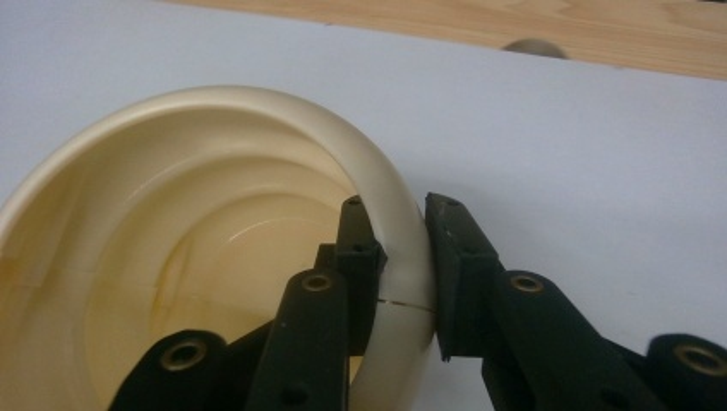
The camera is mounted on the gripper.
Q1. What's the extra depth of the spot at [618, 225] beyond the spot at [393, 358]? Reply in plain English.
A1. The spot at [618, 225] is more remote from the camera than the spot at [393, 358] by 0.119 m.

Q2. Looking at this photo, is the spot at [554, 163] or the spot at [650, 47] farther from where the picture was taken? Reply in plain English.
A2. Between the spot at [554, 163] and the spot at [650, 47], the greater distance from the camera belongs to the spot at [650, 47].

Q3. Please tell me the depth of the spot at [66, 273] as seen from the camera. Reply in plain English.
A3. Relative to the camera, the spot at [66, 273] sits at a depth of 0.131 m.

